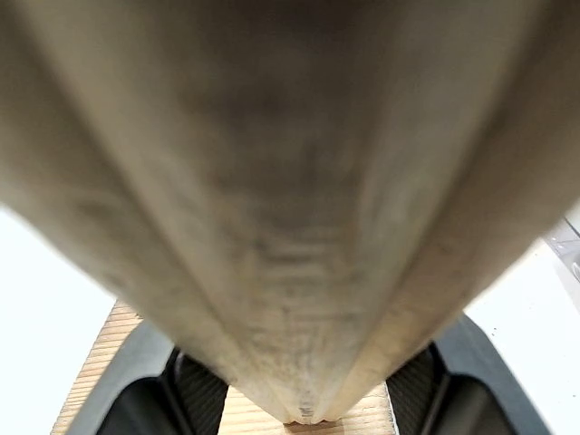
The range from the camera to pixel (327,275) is 4 cm.
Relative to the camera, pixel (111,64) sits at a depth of 3 cm.
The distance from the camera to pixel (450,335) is 6 cm.
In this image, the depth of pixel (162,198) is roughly 4 cm.
